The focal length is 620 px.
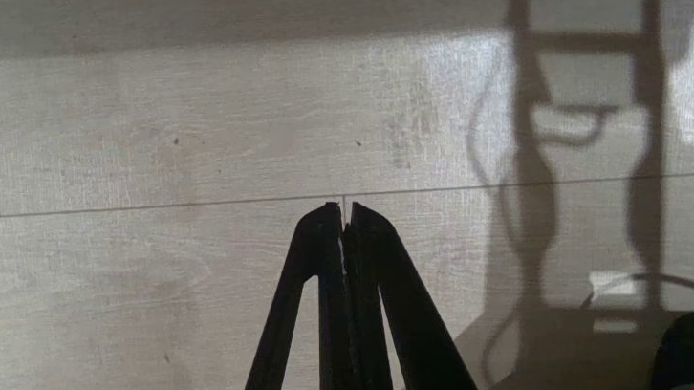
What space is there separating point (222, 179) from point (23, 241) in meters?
0.176

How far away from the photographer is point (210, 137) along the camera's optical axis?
500 mm

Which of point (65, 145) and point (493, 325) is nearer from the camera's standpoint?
point (65, 145)

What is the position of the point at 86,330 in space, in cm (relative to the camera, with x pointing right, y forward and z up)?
(-22.3, 50.9, -11.5)

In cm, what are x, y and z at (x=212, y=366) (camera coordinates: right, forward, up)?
(-11.6, 52.1, -14.8)

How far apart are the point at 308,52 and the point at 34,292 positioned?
0.304m

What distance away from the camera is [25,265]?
1.636 ft

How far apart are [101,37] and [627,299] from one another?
48.2 centimetres

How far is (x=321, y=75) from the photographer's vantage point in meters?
0.502

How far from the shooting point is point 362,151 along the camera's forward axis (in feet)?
1.677

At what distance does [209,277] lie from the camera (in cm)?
51.2

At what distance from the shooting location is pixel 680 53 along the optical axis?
52.2 centimetres

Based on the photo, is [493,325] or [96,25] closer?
[96,25]

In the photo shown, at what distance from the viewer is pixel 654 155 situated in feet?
1.738

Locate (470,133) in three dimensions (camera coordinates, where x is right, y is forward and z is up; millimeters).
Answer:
(98, 517, 49)

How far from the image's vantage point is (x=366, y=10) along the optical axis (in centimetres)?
49.9

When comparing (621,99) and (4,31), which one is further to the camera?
(621,99)

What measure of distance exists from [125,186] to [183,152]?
5.6 cm

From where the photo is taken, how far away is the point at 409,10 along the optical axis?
0.502 meters

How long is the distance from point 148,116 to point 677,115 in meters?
0.422

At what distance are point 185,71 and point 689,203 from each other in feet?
1.388
